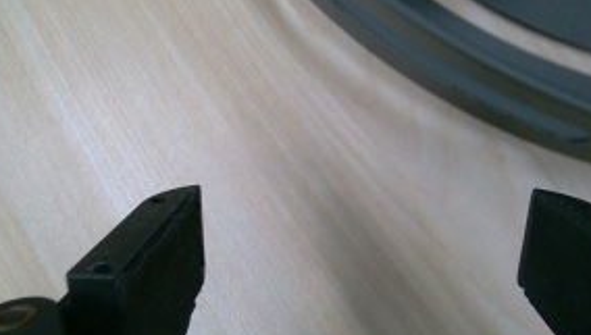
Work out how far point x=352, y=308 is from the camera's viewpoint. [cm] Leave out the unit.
14.5

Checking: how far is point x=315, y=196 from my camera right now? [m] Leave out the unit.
0.151

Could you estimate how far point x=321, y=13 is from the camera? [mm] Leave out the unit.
158

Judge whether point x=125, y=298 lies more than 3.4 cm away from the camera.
Yes

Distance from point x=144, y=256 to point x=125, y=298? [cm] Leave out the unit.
0.8

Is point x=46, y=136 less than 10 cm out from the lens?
No

